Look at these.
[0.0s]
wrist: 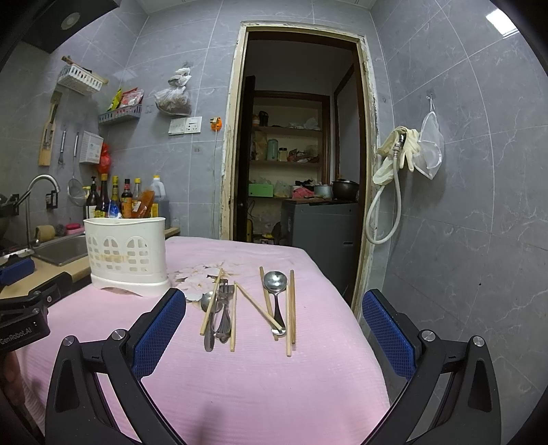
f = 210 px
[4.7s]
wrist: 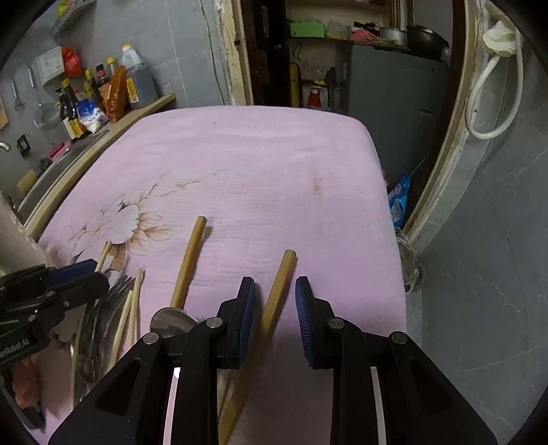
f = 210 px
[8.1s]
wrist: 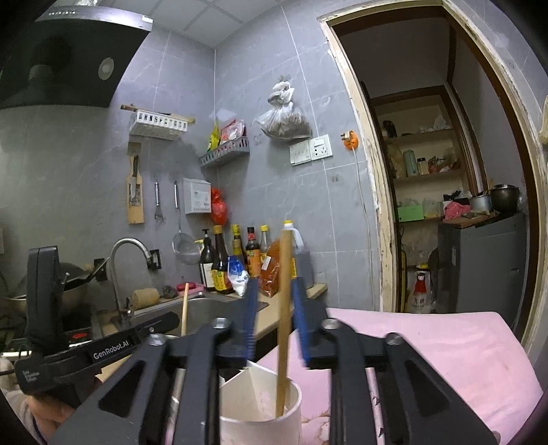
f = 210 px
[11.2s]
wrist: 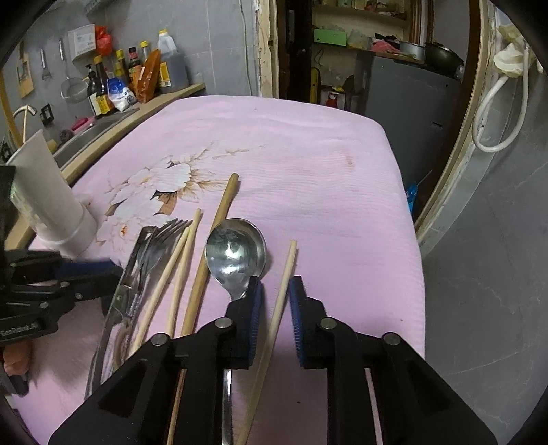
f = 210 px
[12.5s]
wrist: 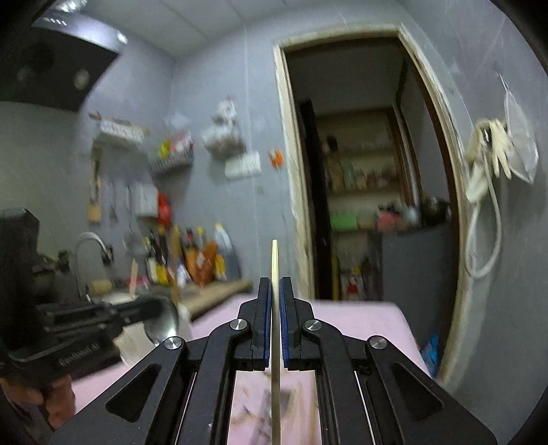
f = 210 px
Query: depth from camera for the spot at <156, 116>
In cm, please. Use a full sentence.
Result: The camera sees the spot at <156, 116> at a depth of 101.6 cm.
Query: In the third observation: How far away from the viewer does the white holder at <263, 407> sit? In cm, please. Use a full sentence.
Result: Relative to the camera, the white holder at <263, 407> sits at a depth of 14.9 cm.
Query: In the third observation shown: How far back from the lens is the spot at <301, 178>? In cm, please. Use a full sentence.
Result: From the lens, the spot at <301, 178> is about 78.3 cm away.
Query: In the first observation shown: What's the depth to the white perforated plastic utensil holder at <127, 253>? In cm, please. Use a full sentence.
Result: The distance from the camera to the white perforated plastic utensil holder at <127, 253> comes out to 28.5 cm.
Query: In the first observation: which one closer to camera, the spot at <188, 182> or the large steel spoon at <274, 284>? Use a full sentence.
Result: From the camera's viewpoint, the closer of the spot at <188, 182> and the large steel spoon at <274, 284> is the large steel spoon at <274, 284>.
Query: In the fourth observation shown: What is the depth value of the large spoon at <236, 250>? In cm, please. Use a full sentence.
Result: The camera sees the large spoon at <236, 250> at a depth of 12.6 cm.
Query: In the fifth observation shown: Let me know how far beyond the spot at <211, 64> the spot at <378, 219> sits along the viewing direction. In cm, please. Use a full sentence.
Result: Seen from the camera, the spot at <378, 219> lies further off than the spot at <211, 64> by about 67.2 cm.
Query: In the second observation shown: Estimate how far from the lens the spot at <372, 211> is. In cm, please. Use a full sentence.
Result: The image puts the spot at <372, 211> at a depth of 15.6 cm.
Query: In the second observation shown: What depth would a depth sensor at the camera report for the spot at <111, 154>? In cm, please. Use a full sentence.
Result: The depth of the spot at <111, 154> is 29.1 cm.
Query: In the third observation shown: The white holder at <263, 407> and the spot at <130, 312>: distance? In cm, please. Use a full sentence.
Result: The distance from the white holder at <263, 407> to the spot at <130, 312> is 56.5 cm.
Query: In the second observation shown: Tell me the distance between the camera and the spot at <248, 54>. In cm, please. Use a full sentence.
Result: From where the picture was taken, the spot at <248, 54> is about 46.9 cm away.
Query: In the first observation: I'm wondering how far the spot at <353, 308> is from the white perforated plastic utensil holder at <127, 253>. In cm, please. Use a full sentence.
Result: The real-world distance between the white perforated plastic utensil holder at <127, 253> and the spot at <353, 308> is approximately 113.2 cm.
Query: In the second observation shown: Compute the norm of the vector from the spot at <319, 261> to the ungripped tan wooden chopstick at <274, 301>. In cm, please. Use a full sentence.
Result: The spot at <319, 261> and the ungripped tan wooden chopstick at <274, 301> sit about 4.0 cm from each other.
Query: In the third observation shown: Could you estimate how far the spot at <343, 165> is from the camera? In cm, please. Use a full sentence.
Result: Measured from the camera, the spot at <343, 165> is 68.7 cm away.
